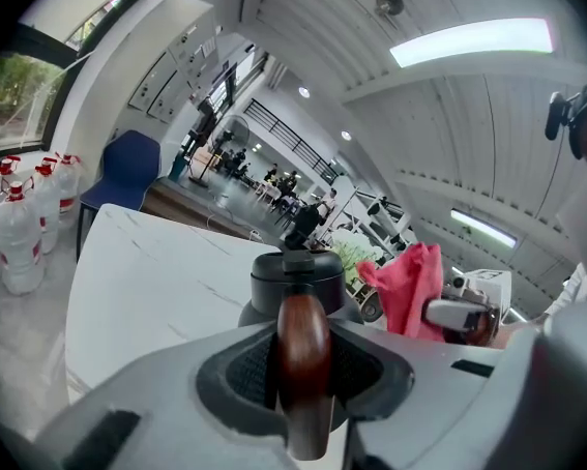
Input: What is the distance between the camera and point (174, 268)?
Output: 0.28 metres
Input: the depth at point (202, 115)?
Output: 2.43 metres
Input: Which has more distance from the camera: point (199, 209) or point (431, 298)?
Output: Point (199, 209)
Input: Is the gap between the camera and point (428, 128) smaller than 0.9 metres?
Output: No
